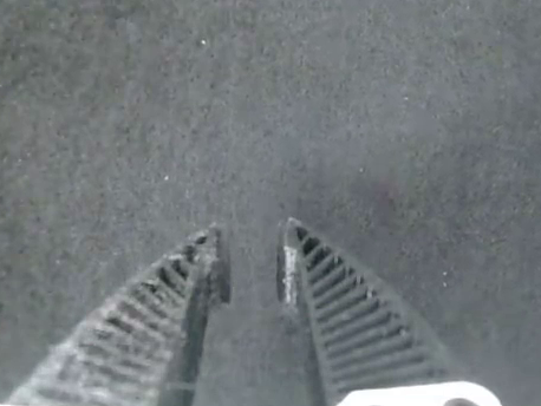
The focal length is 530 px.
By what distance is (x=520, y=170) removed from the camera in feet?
0.555

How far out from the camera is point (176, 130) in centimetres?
16.0

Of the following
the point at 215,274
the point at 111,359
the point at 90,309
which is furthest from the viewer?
the point at 90,309

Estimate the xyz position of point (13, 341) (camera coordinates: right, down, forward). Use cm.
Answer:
(-7.3, 3.9, 15.6)

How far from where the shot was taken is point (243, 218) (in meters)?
0.161

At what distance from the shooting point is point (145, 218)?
0.521 ft

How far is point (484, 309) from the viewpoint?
0.167m

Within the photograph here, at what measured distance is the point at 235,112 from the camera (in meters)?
0.162

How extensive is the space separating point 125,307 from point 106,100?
0.078m

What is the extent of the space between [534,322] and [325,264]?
0.091 metres

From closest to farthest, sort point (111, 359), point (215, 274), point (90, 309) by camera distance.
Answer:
1. point (111, 359)
2. point (215, 274)
3. point (90, 309)

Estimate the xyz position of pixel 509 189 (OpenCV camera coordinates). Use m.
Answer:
(0.075, -0.004, 0.169)

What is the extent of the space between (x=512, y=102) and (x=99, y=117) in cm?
12.8

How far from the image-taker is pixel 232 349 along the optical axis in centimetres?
16.0

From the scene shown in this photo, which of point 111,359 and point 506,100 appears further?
point 506,100

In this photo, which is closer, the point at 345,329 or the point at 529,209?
the point at 345,329

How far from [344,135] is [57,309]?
0.099 metres

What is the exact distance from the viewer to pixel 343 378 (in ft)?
0.291

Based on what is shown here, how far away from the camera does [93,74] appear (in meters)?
0.158

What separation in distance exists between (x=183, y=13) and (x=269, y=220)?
0.068 m

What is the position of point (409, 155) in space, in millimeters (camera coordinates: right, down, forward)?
(43, -15, 166)

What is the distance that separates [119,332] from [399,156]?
0.338 ft

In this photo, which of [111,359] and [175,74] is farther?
[175,74]
